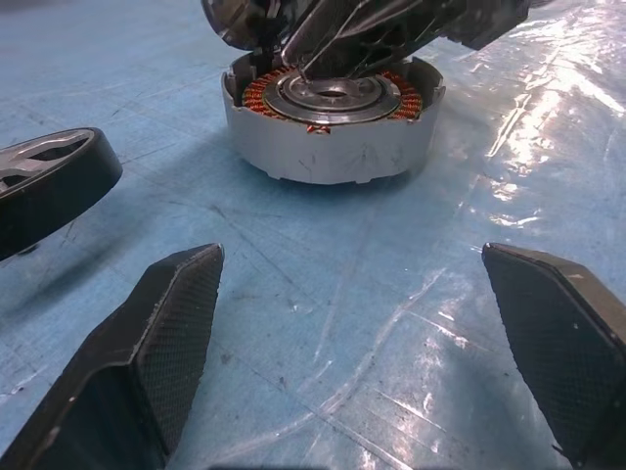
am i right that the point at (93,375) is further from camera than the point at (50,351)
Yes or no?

no

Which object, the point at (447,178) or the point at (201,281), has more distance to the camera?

The point at (447,178), it's more distant.

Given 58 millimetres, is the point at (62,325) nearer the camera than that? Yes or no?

no

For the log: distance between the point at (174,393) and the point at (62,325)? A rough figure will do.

Close to 65 millimetres.

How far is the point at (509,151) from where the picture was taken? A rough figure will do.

Roughly 189 millimetres from the viewpoint.

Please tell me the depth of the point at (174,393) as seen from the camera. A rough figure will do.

It's roughly 71 millimetres from the lens.

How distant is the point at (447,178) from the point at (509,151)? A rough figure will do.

I'd say 43 millimetres.

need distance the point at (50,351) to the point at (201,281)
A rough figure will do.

I get 56 millimetres.

